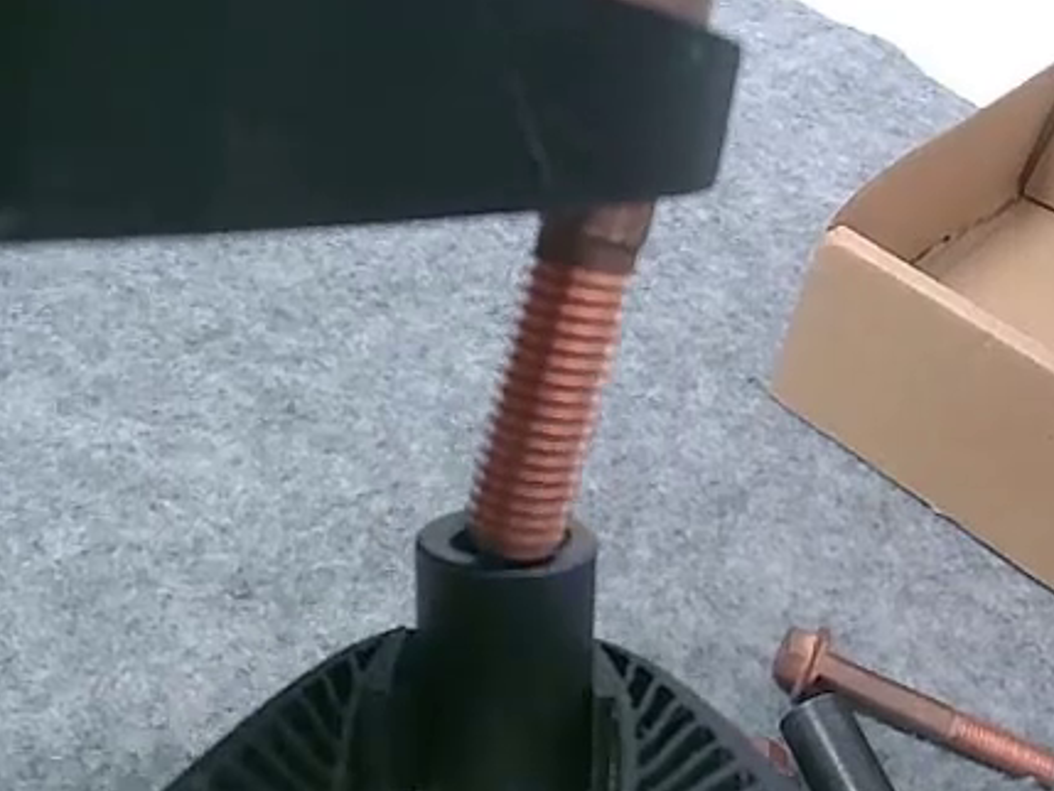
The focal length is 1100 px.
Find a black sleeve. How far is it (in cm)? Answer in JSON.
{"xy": [502, 698], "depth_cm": 11.6}
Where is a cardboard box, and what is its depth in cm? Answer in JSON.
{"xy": [1035, 465], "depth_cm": 30.8}
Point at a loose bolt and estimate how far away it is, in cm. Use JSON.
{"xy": [915, 713], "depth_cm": 28.3}
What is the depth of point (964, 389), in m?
0.311
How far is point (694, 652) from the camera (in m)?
0.297
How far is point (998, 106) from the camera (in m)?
0.393
